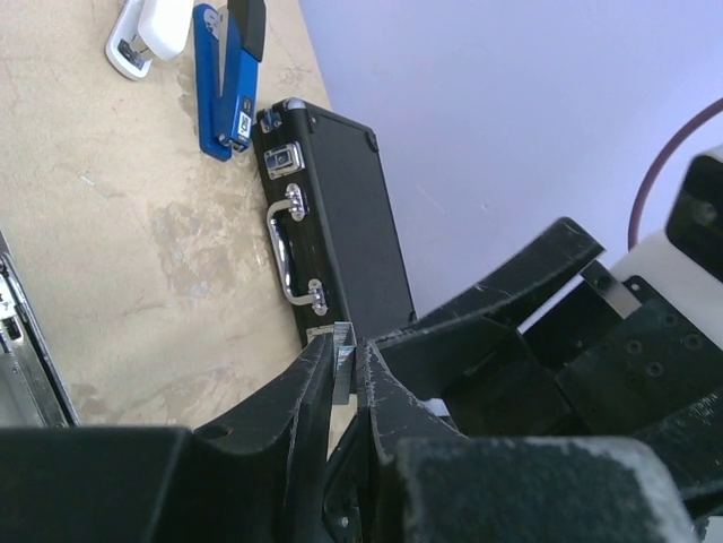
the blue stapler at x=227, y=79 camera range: 37.6 cm
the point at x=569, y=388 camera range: 17.0 cm
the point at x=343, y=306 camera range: 43.6 cm
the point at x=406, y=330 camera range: 16.5 cm
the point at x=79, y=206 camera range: 27.3 cm
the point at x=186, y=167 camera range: 36.0 cm
